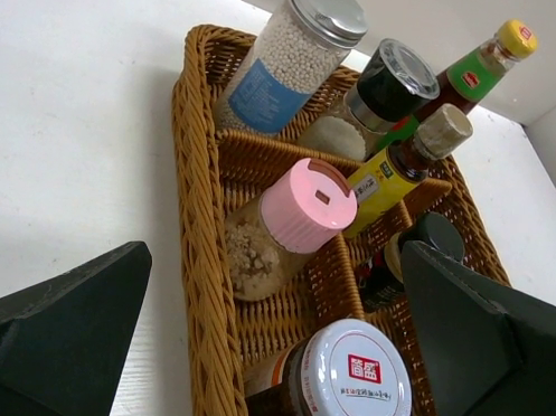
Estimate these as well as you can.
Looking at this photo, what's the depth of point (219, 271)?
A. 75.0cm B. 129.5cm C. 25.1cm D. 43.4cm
C
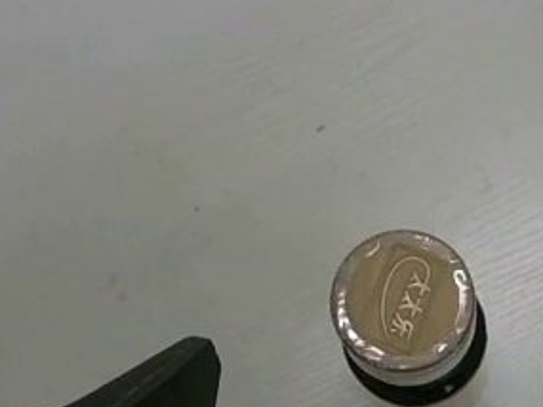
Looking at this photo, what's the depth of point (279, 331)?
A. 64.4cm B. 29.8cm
B
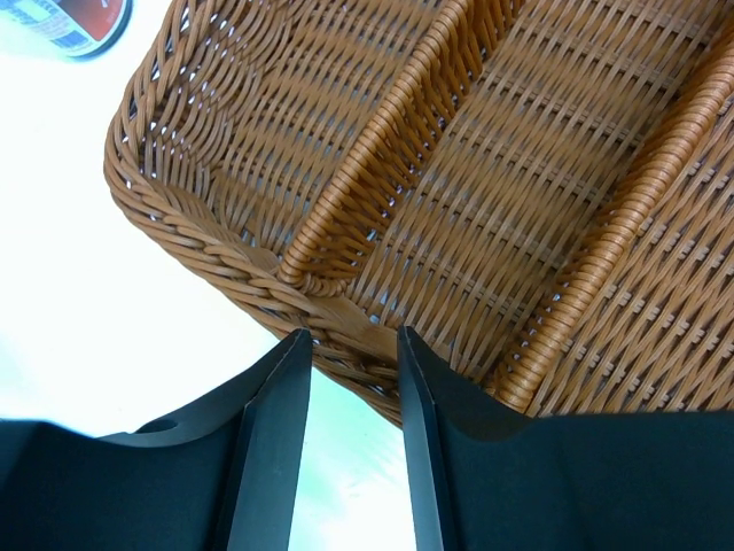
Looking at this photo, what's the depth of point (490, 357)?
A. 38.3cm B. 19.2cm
B
